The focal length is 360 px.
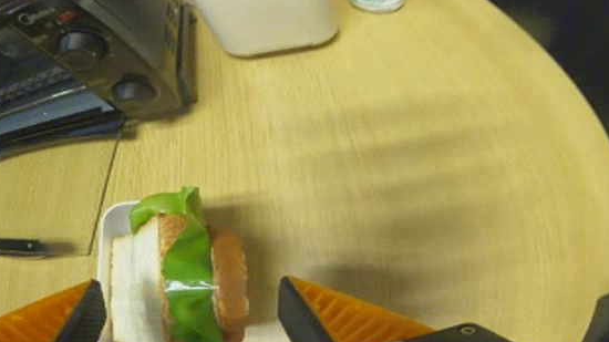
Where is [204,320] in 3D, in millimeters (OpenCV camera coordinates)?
(-36, 69, 130)

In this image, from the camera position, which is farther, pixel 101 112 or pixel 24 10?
pixel 101 112

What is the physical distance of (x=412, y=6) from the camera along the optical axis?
0.37m

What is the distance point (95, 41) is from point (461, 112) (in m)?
0.31

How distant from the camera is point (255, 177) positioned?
30.7 centimetres

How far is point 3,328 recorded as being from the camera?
7.6 centimetres

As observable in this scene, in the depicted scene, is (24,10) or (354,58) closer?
(24,10)

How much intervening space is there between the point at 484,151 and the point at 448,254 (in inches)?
4.16

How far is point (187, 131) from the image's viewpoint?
33.4 cm

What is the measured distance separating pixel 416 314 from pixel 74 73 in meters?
0.35

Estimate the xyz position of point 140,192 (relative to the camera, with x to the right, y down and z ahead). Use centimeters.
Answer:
(-15.2, 2.4, 31.2)

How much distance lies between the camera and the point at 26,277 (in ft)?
0.93

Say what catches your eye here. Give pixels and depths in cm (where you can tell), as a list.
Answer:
- sandwich (184, 287)
- small white tray (110, 270)
- oven (44, 60)
- round table (411, 171): 29.7 cm

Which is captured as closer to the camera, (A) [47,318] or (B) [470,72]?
(A) [47,318]

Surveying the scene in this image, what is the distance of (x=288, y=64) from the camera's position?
0.35 metres

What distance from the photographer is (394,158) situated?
11.89 inches

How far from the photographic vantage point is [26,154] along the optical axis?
0.35m

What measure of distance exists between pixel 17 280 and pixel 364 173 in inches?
14.75
